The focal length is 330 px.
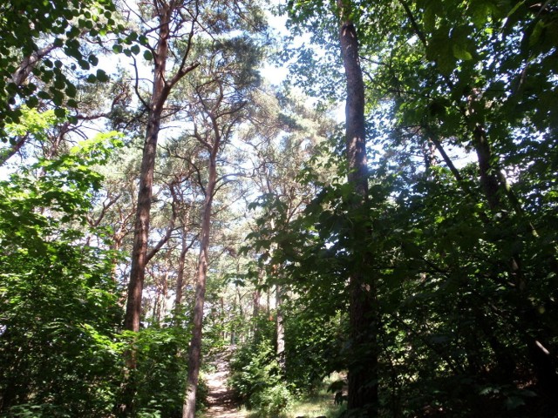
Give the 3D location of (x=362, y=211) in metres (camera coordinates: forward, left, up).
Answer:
(2.48, -0.63, -0.02)

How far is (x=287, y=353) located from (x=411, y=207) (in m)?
2.34

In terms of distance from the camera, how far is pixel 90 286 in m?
5.41

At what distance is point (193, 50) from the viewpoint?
1248 cm

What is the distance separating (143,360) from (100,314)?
106cm

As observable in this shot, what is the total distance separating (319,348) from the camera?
3.54 metres

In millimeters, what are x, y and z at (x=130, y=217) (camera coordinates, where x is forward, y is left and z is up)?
(18781, 8550, -476)

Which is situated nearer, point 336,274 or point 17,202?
point 336,274

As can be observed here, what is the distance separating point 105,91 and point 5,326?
11.2m

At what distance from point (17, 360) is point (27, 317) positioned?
0.74m

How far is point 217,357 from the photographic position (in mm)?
20344

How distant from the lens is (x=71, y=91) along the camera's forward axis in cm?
322

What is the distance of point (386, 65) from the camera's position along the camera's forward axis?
22.6 feet

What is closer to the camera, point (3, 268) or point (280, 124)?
point (3, 268)

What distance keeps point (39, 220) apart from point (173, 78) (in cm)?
517

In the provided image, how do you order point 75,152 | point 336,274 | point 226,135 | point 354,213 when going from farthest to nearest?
point 226,135 > point 75,152 > point 336,274 > point 354,213

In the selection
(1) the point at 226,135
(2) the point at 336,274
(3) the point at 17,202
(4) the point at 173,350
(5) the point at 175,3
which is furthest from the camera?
(1) the point at 226,135

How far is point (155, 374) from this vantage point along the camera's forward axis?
6008mm

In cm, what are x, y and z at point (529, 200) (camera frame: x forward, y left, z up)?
(355, -273, 9)

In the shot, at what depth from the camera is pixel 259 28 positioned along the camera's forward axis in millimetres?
11547

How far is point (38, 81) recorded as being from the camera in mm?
13258

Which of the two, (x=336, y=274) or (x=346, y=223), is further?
(x=336, y=274)

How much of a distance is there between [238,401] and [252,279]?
13.9 m
